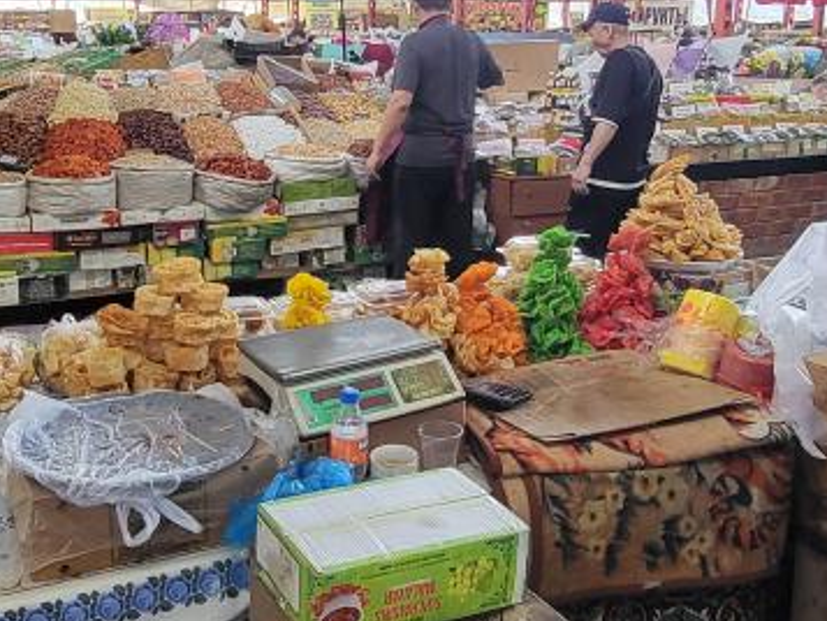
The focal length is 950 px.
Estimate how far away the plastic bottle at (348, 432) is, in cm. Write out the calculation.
Edge pixels: (348, 386), (353, 480)
Physical size ~ 19.1 cm
Size in the image = sqrt((353 - 348)**2 + (480 - 386)**2) = 94 px
Distance from the camera = focal length * physical size / size in the image = 950 * 19.1 / 94 = 193.0 cm
